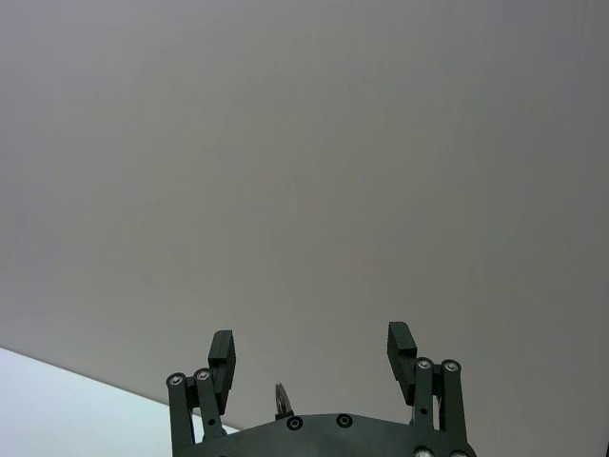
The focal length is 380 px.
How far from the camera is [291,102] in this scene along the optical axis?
0.306m

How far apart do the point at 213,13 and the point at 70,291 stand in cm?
36.8

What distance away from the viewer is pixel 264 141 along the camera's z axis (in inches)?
12.70

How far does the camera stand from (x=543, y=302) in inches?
10.17

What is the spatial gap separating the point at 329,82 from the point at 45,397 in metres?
0.458

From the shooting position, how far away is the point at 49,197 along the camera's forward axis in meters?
0.446

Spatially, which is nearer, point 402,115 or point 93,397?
point 402,115

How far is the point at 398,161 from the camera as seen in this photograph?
0.281 meters

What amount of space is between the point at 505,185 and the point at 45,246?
510 mm

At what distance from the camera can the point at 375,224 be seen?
29.7 cm

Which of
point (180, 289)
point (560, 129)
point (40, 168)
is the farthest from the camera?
point (40, 168)

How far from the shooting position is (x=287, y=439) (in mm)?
99

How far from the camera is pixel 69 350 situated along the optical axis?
485 mm

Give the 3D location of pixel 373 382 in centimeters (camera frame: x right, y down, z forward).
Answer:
(6.2, 13.3, 32.3)

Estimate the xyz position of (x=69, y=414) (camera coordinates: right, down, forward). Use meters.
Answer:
(-0.249, 0.199, 0.398)

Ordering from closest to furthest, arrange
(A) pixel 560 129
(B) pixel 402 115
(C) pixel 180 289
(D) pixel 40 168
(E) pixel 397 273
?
(A) pixel 560 129 < (B) pixel 402 115 < (E) pixel 397 273 < (C) pixel 180 289 < (D) pixel 40 168

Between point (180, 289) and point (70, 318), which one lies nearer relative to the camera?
point (180, 289)

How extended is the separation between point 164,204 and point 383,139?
228mm

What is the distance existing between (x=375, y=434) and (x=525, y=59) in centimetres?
24.6

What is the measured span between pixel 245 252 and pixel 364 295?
118 mm

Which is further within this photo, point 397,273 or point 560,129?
point 397,273

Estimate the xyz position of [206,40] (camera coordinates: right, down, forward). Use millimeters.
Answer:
(-83, -165, 326)

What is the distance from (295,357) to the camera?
0.351 meters
